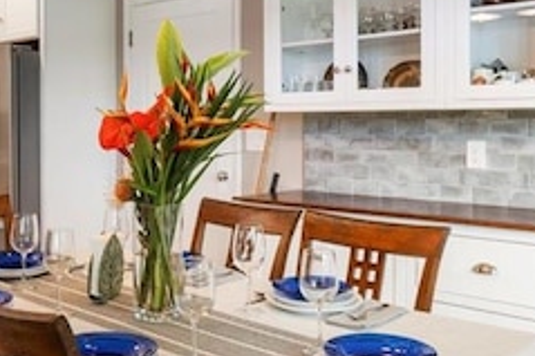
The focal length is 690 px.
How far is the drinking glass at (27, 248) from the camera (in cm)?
200.0
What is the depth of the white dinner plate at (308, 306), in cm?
177.5
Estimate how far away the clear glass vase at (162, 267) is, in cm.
172.8
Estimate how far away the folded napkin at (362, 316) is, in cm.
168.9
